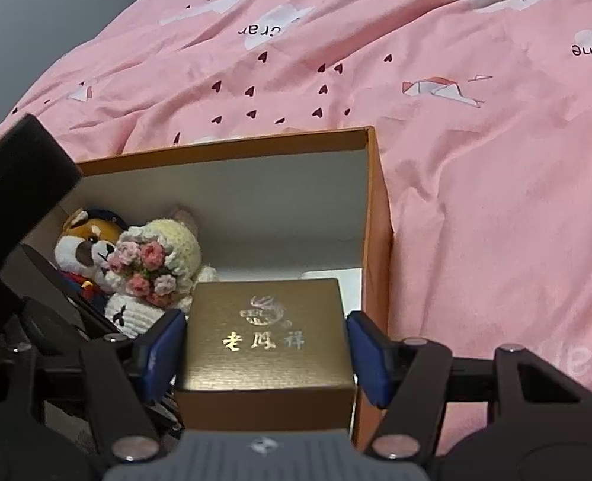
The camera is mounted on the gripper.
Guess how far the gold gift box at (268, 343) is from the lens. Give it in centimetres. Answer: 12.9 centimetres
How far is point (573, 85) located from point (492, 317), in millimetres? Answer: 343 millimetres
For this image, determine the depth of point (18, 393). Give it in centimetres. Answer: 6.4 centimetres
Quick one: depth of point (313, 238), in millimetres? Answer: 362 millimetres
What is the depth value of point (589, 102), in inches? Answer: 14.9 inches
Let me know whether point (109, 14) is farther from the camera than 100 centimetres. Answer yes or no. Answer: Yes
